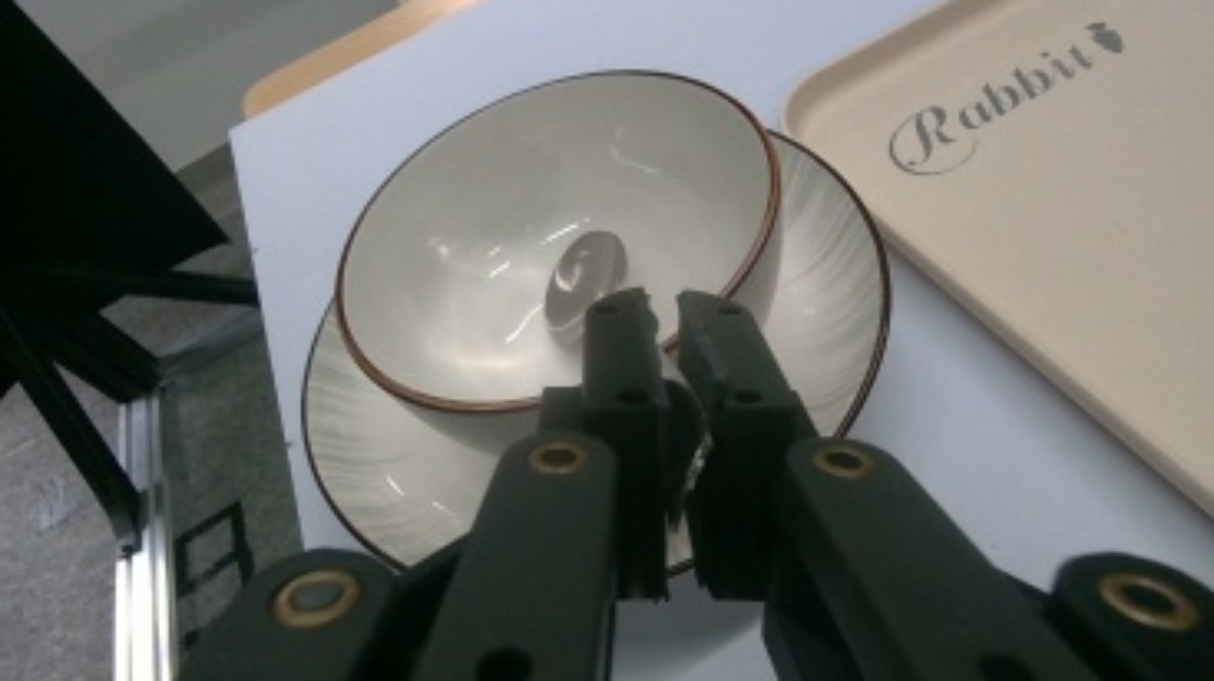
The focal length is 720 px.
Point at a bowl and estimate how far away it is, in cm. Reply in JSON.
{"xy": [623, 153], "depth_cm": 21.4}
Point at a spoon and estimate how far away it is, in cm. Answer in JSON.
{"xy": [590, 272], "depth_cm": 21.3}
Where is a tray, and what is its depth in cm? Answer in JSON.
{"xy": [1063, 130], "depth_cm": 24.6}
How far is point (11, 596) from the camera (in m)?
1.16
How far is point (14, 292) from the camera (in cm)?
110.5
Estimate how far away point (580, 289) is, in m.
0.21
